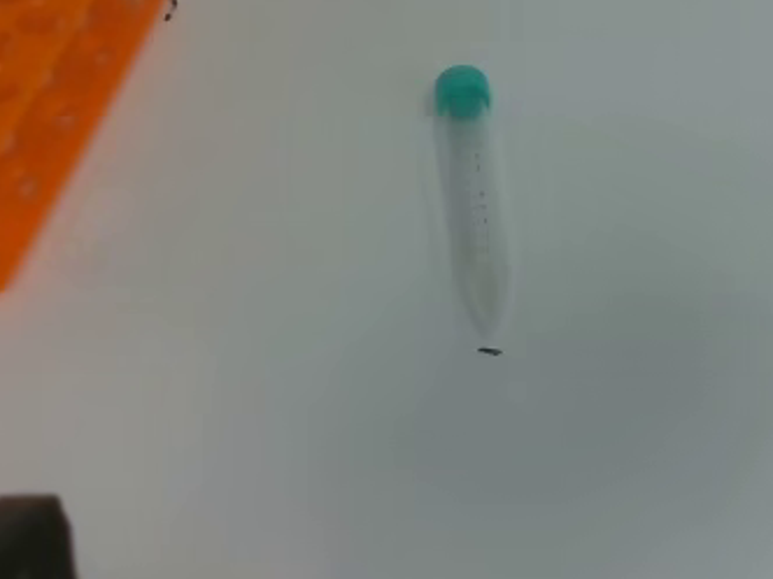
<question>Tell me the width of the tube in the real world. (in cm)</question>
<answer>2.2</answer>
